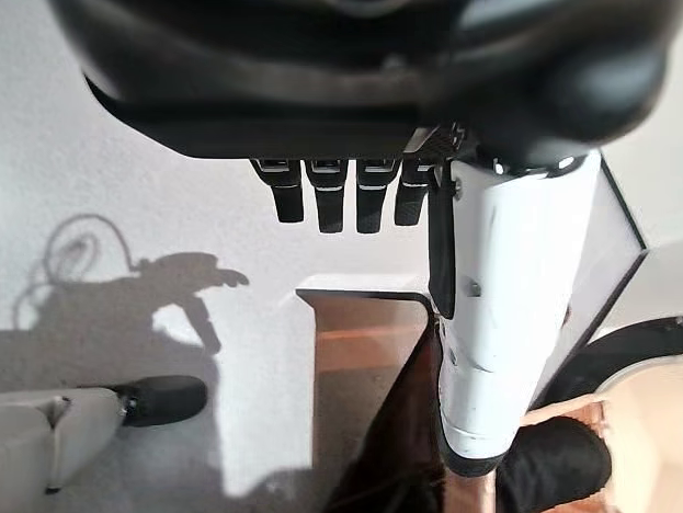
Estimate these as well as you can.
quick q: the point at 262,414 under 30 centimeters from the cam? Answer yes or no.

no

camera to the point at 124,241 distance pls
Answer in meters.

Depth: 0.539 meters.

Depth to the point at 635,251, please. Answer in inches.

Somewhere near 55.8 inches.

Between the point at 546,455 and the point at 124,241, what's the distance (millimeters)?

Roughly 614 millimeters.

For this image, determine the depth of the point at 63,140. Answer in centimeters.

Estimated at 52.5 centimeters.

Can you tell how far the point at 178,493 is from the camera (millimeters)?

521 millimeters or so.

